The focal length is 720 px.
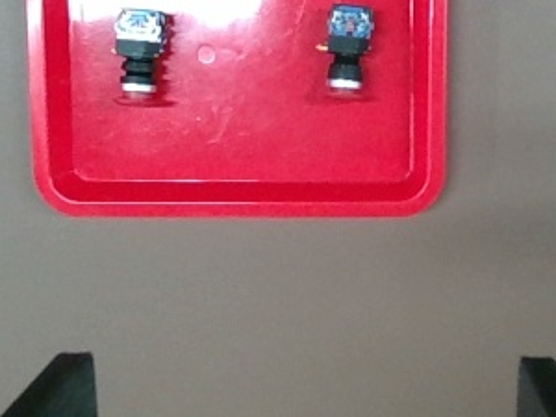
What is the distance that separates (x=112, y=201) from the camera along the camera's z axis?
61.0 cm

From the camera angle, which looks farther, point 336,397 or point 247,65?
point 336,397

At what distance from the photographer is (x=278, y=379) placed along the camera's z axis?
0.656 m

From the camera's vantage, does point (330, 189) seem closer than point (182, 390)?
Yes

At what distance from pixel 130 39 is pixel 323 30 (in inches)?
6.08

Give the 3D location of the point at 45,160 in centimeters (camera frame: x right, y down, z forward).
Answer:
(-18.7, -4.1, 60.2)

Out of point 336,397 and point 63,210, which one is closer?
point 63,210

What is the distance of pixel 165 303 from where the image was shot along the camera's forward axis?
64.8 centimetres

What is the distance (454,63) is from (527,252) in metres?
0.176

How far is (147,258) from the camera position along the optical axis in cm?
64.1

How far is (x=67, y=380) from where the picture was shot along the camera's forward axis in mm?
146

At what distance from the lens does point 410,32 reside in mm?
579

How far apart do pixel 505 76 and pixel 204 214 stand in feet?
0.902

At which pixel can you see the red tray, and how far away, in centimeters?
[236,139], 61.1 centimeters

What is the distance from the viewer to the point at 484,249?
2.021 ft

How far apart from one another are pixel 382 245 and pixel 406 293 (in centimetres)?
4.8

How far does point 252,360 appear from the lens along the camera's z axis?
2.144 feet

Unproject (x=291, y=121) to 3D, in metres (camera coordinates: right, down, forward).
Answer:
(0.012, -0.074, 0.604)
